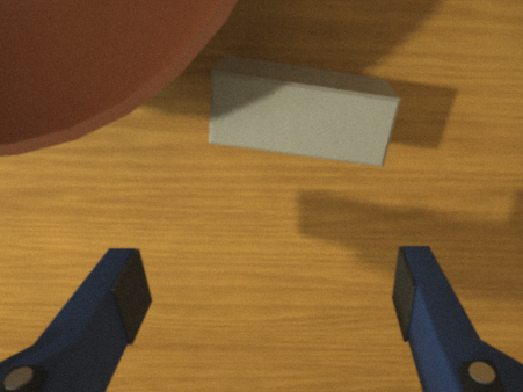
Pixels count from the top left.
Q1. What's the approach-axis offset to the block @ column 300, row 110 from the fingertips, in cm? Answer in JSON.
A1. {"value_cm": 3.2}

